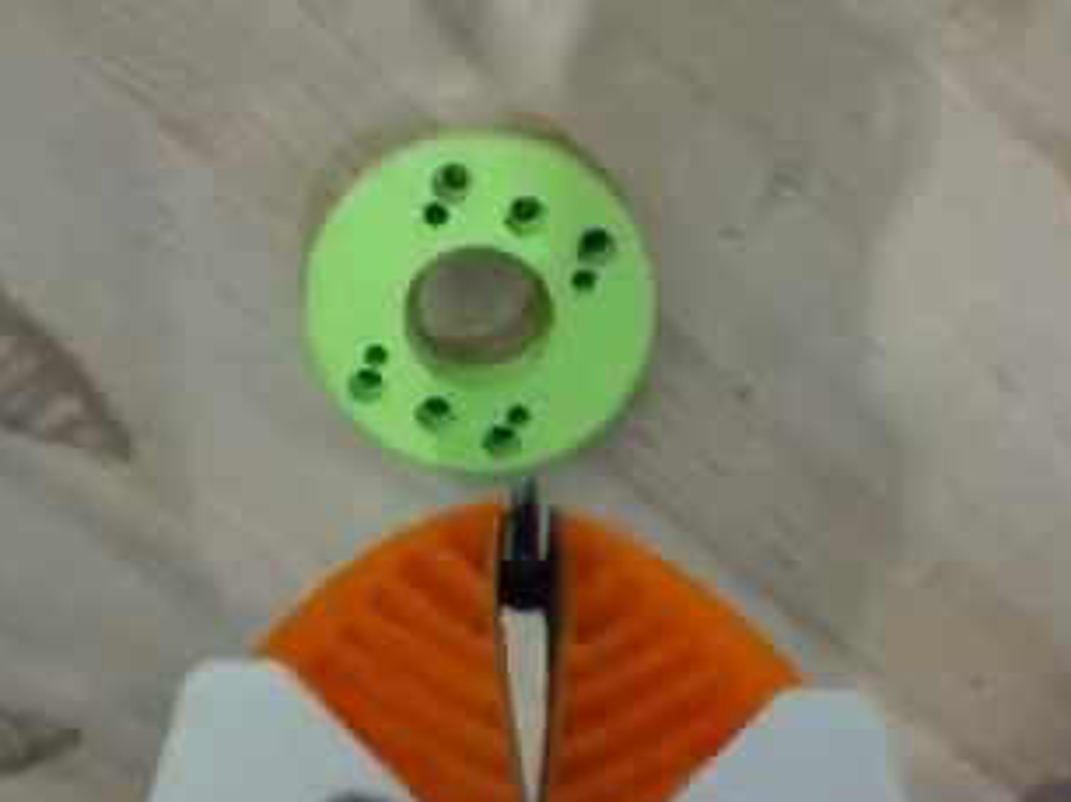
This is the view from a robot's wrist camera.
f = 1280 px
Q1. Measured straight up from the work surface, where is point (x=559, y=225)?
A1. Its height is 21 mm.

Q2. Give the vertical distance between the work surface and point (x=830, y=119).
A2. It's 0 mm up.

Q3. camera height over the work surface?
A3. It's 327 mm up.

